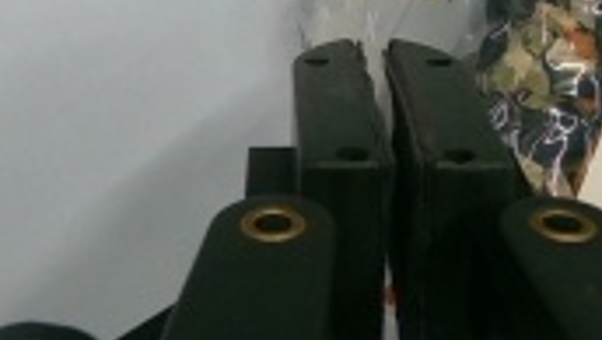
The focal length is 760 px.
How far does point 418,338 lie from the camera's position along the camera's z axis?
90 millimetres

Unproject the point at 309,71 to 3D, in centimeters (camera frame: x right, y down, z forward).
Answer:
(0.1, -1.4, 11.0)

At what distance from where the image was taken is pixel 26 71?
0.406 ft

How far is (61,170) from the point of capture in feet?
0.39

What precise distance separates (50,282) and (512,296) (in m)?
0.07

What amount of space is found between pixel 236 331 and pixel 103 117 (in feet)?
0.22

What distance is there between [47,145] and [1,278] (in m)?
0.02

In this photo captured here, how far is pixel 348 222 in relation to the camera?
8.7cm

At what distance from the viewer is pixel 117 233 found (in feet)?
0.38

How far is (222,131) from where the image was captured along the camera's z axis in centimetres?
12.6

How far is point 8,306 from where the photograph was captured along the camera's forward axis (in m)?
0.11

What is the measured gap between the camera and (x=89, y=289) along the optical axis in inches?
4.34

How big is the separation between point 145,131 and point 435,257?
0.187ft

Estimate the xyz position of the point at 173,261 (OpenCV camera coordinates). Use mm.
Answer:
(-19, 13, 114)

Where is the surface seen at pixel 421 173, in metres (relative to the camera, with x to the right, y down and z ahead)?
(0.014, 0.000, 0.085)

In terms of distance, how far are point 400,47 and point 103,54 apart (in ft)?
0.16

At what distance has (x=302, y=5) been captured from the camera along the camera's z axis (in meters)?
0.14
